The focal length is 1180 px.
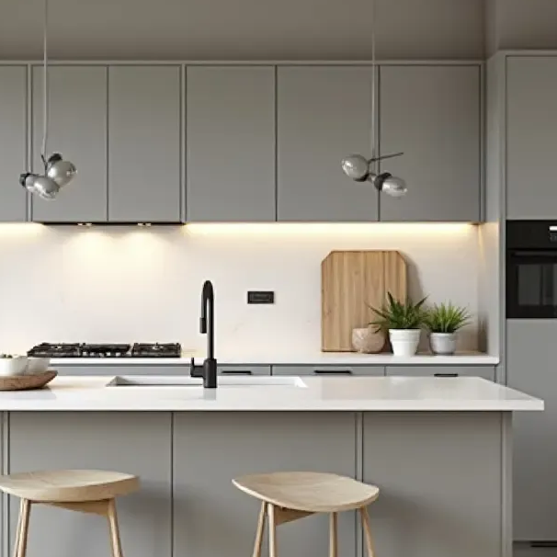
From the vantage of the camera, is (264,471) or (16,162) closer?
(264,471)

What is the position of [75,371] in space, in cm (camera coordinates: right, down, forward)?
(-95, 44, 551)

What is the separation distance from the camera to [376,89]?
585 centimetres

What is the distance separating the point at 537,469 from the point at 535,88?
5.84ft

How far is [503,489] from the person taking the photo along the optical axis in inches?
156

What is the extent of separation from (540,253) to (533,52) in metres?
0.94

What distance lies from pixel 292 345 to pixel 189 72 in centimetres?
150

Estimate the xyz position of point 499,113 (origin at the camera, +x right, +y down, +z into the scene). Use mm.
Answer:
(1031, -771, 5638)

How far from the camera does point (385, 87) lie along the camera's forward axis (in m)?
5.86

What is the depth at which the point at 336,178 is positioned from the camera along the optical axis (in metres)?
5.84

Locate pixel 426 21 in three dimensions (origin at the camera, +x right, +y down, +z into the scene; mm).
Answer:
(753, -1307, 6127)

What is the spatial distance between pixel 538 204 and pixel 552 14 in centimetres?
97

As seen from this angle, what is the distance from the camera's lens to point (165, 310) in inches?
242

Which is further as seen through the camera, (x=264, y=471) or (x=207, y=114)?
(x=207, y=114)

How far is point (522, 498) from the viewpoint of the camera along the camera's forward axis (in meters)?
5.58

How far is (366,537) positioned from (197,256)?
2797 mm

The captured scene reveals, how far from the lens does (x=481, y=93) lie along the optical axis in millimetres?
5890

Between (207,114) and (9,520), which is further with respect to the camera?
(207,114)

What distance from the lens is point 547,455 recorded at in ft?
18.4

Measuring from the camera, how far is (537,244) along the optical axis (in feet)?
18.6

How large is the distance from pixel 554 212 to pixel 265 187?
138cm
